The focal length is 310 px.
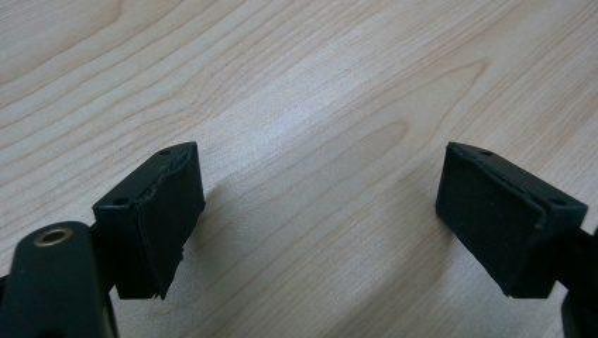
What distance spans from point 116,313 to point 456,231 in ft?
0.322

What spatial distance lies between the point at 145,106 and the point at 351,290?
9.9 centimetres

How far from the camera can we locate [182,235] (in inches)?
2.97

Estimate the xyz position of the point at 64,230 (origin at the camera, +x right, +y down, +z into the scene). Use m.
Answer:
(-0.046, 0.012, 0.060)

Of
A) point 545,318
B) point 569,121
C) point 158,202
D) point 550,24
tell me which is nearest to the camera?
point 158,202

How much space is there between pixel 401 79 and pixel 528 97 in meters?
0.050

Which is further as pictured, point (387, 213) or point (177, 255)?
point (387, 213)

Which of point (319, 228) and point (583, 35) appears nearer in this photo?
point (319, 228)

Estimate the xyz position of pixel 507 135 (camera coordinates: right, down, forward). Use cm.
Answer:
(7.7, -1.2, 11.2)

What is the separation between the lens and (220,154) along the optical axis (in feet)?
0.355

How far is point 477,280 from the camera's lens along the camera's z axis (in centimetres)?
9.1

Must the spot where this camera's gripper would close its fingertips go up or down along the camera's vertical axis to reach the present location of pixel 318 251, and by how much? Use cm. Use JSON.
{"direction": "down", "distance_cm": 1.9}

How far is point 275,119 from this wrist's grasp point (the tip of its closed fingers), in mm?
31

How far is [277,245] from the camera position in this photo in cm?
9.5

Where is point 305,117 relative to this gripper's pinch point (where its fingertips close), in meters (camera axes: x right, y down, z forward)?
(-0.008, -0.026, 0.002)

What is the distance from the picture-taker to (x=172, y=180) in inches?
2.80

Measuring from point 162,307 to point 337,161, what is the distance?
7.1 centimetres

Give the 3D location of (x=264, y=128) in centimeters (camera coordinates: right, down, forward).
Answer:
(-1.2, -1.5, 11.2)

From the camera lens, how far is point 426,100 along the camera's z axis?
4.64 inches

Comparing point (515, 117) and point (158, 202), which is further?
point (515, 117)

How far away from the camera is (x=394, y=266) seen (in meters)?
0.093

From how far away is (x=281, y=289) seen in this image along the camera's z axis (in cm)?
9.0

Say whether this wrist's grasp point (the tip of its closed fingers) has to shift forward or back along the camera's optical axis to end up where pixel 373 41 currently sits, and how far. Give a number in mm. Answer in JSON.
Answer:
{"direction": "forward", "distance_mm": 18}

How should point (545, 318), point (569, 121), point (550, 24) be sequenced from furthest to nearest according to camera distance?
1. point (550, 24)
2. point (569, 121)
3. point (545, 318)

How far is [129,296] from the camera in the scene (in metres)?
0.065

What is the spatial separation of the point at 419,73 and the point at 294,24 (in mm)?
58
